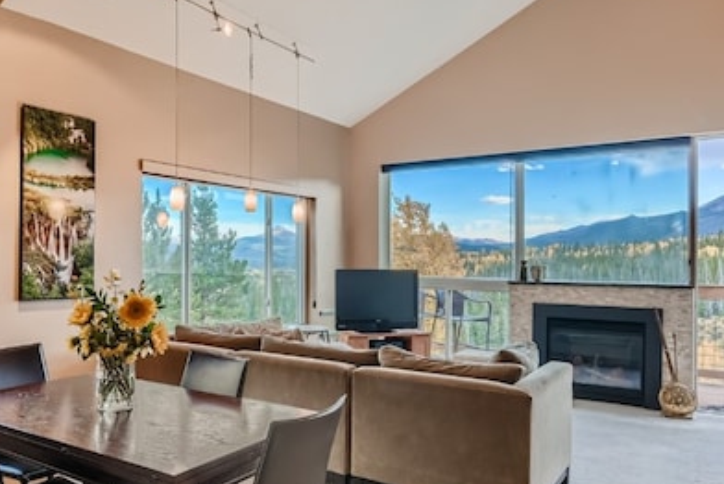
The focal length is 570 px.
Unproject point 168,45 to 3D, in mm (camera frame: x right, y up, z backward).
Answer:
(-1621, 1640, -4615)

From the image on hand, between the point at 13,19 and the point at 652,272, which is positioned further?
the point at 652,272

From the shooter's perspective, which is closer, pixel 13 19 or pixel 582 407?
pixel 13 19

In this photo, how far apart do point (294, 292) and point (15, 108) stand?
144 inches

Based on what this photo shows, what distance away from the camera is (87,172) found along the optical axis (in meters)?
4.13

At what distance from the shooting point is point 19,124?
3676 mm

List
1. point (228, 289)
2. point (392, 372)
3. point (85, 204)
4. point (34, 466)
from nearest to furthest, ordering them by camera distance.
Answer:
point (34, 466), point (392, 372), point (85, 204), point (228, 289)

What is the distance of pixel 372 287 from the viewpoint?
6063 millimetres

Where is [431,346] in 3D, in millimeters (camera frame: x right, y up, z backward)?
(761, -1198, -6592)

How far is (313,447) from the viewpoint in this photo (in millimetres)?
1849

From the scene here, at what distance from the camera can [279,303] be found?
6.35m

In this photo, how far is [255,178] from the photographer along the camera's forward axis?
582 cm

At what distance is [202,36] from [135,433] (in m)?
3.68

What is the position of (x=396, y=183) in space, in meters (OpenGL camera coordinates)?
(0.40, 0.73, -7.29)

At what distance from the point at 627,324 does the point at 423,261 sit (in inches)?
89.3

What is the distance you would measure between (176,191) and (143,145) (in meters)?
0.92

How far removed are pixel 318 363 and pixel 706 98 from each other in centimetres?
456

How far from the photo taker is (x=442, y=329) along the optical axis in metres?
6.93

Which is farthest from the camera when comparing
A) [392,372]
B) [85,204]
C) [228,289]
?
[228,289]

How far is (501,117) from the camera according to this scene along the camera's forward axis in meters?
6.53

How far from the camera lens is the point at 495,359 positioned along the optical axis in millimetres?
3192

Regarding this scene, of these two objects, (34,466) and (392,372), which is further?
(392,372)

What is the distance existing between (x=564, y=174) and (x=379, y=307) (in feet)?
8.06
